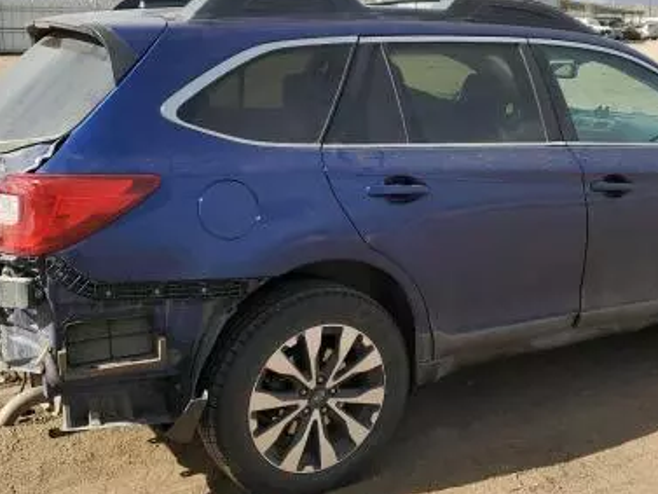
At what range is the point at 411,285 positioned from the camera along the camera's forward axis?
144 inches

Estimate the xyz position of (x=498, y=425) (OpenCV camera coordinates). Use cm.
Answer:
(75, 79, 421)

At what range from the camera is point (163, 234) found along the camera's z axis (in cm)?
322

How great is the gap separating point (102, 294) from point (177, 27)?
3.32 ft

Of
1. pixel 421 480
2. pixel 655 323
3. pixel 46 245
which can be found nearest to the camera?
pixel 46 245

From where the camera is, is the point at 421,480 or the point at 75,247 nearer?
the point at 75,247

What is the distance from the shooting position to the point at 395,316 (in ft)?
12.5

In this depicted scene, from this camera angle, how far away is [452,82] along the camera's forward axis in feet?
13.0

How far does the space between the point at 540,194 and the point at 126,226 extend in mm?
1716

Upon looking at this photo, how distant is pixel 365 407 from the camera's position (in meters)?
3.65

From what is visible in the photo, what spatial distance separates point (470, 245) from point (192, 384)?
1.21 meters

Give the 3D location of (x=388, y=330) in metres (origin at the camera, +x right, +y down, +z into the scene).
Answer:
(0.23, 0.32, 3.63)

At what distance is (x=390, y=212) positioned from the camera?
11.8 ft

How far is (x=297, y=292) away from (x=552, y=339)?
4.33 feet

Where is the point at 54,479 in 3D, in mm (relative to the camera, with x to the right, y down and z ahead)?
(-1064, 905, 3855)

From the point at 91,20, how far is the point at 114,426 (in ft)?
5.01

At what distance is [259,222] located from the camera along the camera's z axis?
3357mm

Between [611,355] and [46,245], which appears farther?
[611,355]

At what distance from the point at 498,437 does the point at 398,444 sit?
436 millimetres

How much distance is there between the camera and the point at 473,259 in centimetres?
379

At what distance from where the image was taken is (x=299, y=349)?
3.47 metres

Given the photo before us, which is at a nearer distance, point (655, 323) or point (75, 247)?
point (75, 247)

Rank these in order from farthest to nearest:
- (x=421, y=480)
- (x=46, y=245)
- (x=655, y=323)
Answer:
(x=655, y=323)
(x=421, y=480)
(x=46, y=245)
